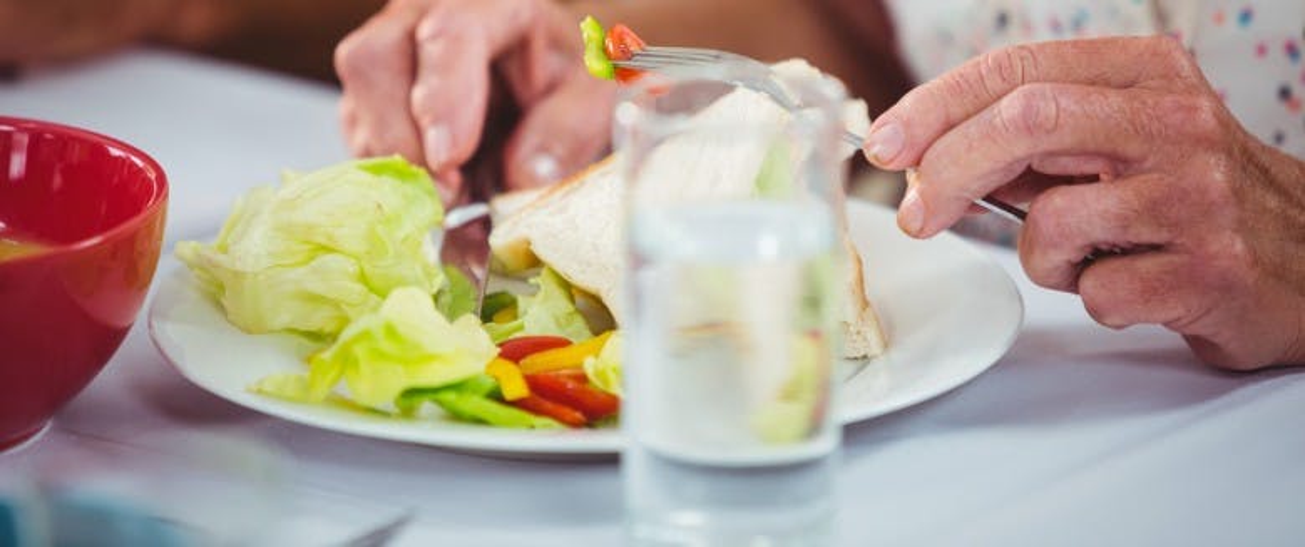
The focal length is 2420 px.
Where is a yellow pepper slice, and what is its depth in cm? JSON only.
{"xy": [564, 355], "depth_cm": 69.8}
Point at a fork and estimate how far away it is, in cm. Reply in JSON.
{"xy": [757, 84], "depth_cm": 69.9}
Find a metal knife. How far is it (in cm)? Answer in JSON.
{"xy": [469, 245], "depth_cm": 82.8}
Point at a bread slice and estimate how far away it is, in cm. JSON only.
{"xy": [598, 213], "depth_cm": 79.2}
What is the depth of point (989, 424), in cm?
70.7
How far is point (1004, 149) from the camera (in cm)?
70.1
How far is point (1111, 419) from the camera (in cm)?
71.1
